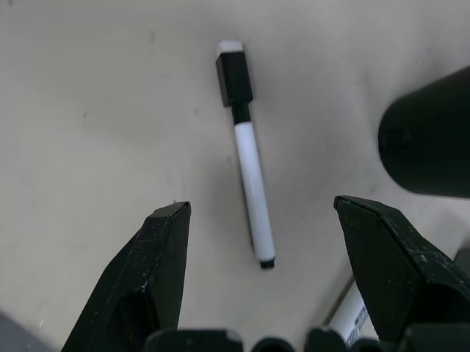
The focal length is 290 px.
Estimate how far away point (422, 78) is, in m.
0.206
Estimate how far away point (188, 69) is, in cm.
15.9
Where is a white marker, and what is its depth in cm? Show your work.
Pixel: (232, 69)
Edges: (227, 40), (268, 268)
Span in pixels = √((268 - 227)² + (268 - 40)²) = 232 px
True span ≈ 13.0 cm
Depth = focal length · true span / span in pixels = 290 · 13.0 / 232 = 16.2 cm
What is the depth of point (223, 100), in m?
0.162
